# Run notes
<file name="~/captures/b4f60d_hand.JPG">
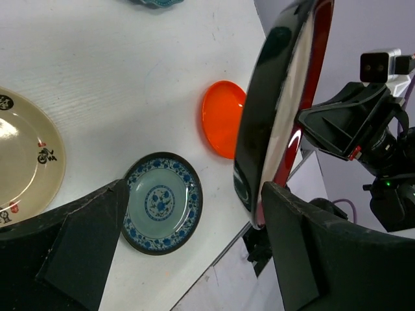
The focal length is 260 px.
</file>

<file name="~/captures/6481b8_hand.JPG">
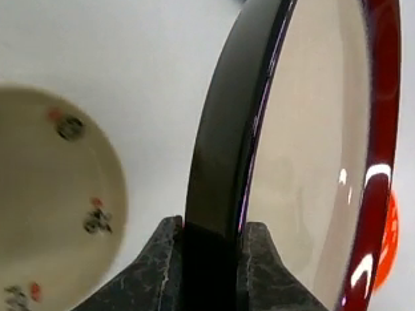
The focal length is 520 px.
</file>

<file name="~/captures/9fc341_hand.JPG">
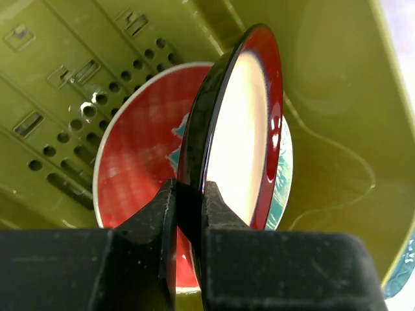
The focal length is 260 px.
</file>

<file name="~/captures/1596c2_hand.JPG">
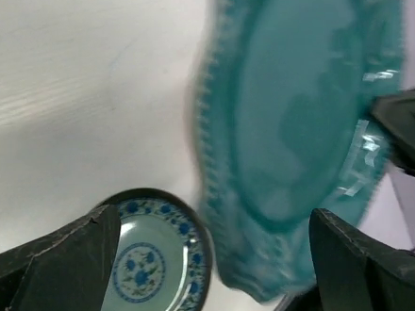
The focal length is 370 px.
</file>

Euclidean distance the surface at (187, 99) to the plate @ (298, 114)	246 mm.
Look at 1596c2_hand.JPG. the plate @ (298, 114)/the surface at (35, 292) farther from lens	The plate @ (298, 114).
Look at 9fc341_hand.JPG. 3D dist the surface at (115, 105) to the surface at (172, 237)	173 mm.
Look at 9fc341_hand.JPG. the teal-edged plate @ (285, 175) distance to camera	280 mm.
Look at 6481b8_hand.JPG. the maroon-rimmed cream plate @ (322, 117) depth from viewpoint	219 mm.
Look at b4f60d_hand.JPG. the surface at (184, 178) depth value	418 mm.
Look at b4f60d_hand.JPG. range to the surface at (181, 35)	441 mm.
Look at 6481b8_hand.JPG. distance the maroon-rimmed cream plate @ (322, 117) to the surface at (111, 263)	204 mm.
